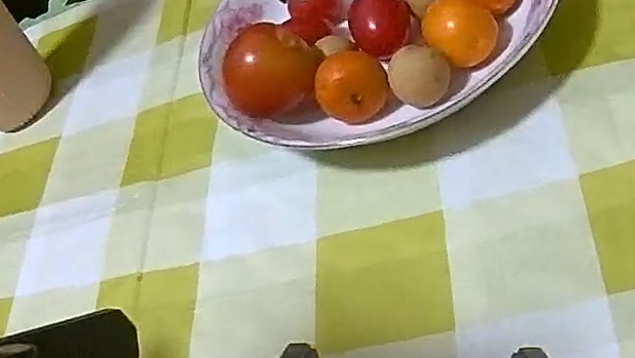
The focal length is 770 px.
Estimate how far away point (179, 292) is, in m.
0.325
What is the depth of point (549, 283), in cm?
27.8
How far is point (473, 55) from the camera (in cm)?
33.0
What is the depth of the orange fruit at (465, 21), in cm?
34.2
